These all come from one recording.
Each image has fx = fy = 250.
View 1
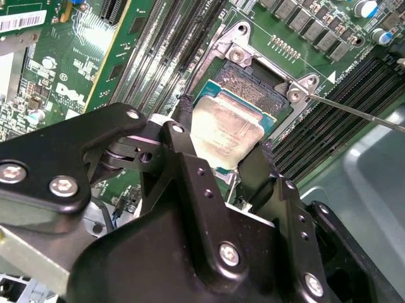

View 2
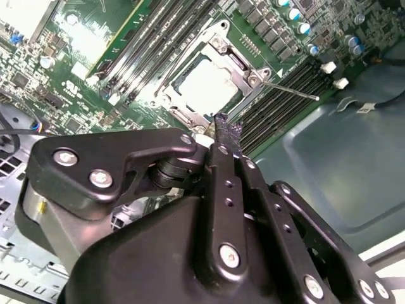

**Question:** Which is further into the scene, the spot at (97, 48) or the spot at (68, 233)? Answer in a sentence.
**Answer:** It would be the spot at (97, 48).

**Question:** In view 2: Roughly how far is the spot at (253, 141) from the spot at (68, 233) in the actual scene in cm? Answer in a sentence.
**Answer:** It comes to 21.8cm.

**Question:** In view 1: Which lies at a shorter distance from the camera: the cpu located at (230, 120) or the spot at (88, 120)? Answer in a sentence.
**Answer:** The spot at (88, 120) is nearer.

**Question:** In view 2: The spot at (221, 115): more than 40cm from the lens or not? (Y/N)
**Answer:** N.

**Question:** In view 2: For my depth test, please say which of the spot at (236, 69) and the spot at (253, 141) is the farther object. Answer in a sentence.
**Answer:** My answer is the spot at (253, 141).

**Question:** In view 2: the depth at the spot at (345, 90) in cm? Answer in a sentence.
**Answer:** The camera is 23.0cm from the spot at (345, 90).

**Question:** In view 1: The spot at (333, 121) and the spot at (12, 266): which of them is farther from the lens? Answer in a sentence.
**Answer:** The spot at (333, 121), it's more distant.

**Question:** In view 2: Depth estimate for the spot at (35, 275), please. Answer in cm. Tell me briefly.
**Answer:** 24.7cm from the camera.

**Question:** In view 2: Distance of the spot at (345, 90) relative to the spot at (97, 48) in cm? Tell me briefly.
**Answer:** Around 22.6cm.

